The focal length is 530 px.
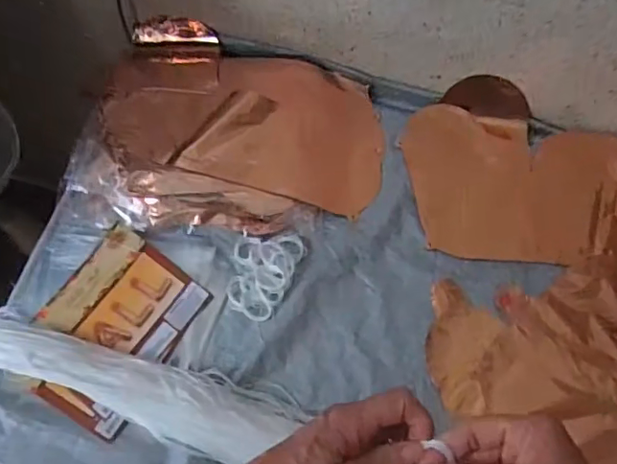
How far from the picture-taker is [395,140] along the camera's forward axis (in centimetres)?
76.0

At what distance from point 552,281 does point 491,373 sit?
0.486ft

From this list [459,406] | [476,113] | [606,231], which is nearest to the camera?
[459,406]

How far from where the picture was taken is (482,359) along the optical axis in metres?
0.641

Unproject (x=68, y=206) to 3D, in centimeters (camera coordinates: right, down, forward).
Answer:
(-33.5, -3.5, 74.4)

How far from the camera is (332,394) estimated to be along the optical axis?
2.120 feet

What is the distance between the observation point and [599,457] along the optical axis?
611 millimetres

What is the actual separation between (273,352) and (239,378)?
0.166 feet

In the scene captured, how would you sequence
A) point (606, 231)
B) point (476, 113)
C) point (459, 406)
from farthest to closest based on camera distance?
point (476, 113)
point (606, 231)
point (459, 406)

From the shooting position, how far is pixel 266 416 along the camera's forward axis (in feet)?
2.017

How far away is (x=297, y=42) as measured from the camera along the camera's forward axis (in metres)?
0.769

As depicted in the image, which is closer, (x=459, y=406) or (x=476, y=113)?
(x=459, y=406)

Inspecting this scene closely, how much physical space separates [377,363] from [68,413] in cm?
37.8

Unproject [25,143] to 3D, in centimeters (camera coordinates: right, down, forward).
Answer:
(-53.1, -16.6, 100.1)

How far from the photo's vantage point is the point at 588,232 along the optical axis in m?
0.701

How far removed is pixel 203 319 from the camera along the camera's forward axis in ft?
2.247

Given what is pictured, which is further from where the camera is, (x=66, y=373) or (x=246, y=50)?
(x=246, y=50)

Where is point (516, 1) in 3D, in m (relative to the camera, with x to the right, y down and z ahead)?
(0.238, -0.263, 0.610)

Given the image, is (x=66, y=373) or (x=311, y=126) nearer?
(x=66, y=373)

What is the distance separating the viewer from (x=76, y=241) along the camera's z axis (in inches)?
29.44

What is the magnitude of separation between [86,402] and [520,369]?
527mm

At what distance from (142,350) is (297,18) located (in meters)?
0.488

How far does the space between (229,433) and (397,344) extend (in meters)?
0.225
